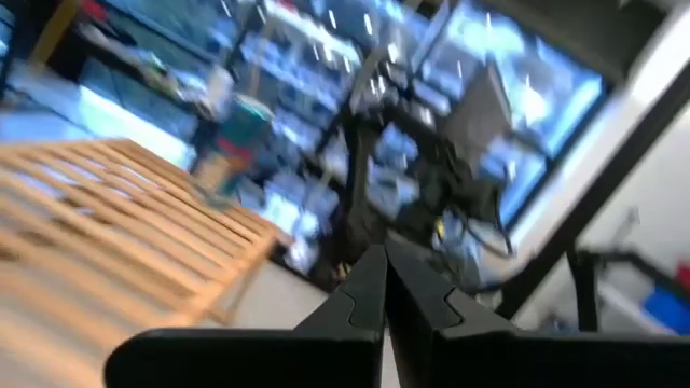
Is the silver-and-blue canned beverage small enough across to fit a 0.02 metres opening? Write 1 for yes and 0 for no.
0

From the image, estimate how long the silver-and-blue canned beverage really is. Give it in metres. Just the number.
0.133

